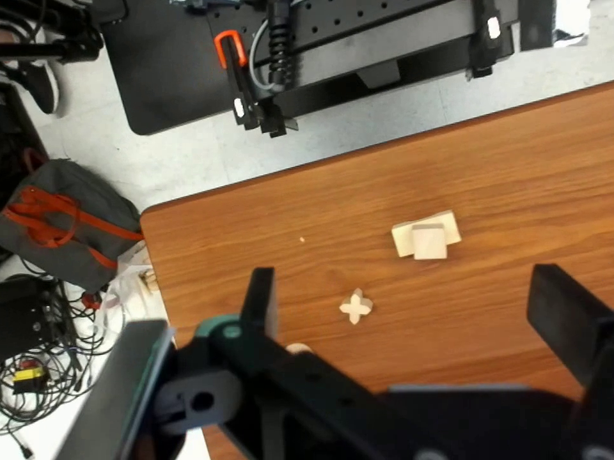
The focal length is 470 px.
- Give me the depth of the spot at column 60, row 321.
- The depth is 1547 mm.
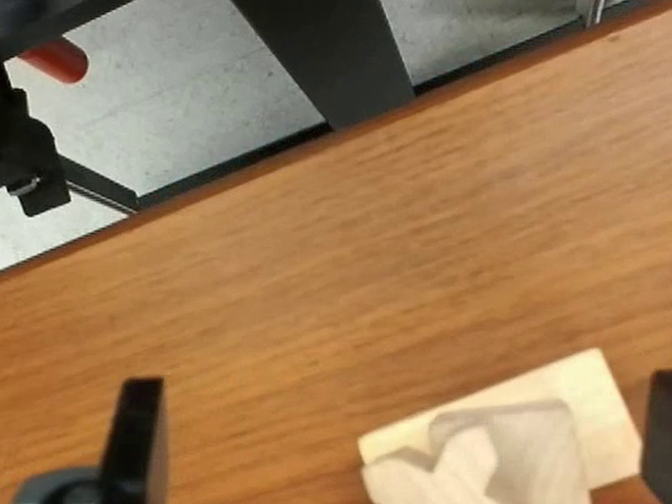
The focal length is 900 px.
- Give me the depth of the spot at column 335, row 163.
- The depth is 264 mm.
